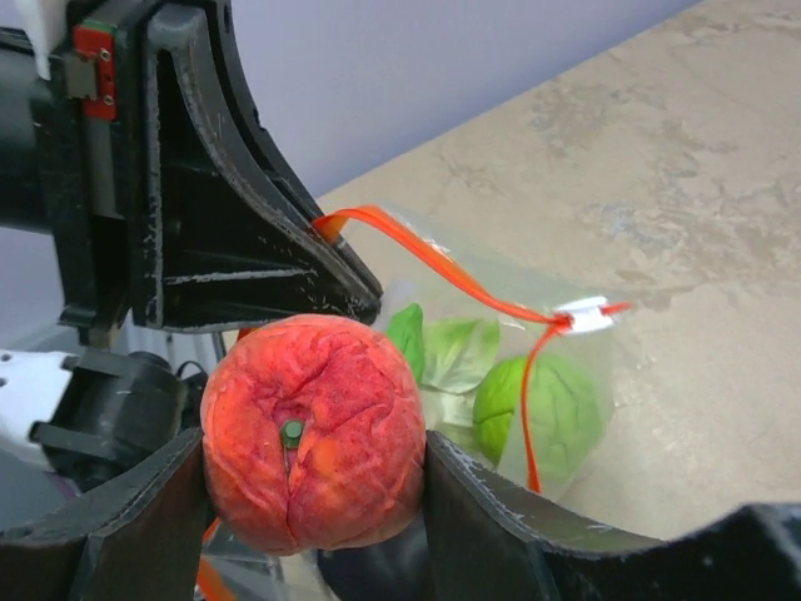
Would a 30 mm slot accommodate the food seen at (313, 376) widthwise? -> No
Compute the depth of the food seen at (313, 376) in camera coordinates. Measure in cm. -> About 12.4 cm
